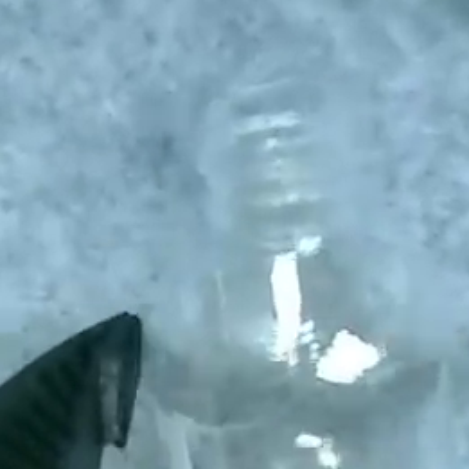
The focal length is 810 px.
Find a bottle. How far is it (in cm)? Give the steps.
Pixel: (304, 414)
Edge pixels: (160, 348), (404, 335)
Span in pixels = sqrt((404 - 160)^2 + (348 - 335)^2) = 244 px
Actual span: about 4.2 cm
Distance from the camera = focal length * actual span / span in pixels = 810 * 4.2 / 244 = 13.9 cm
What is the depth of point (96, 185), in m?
0.127
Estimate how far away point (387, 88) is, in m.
0.113
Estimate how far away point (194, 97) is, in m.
0.118
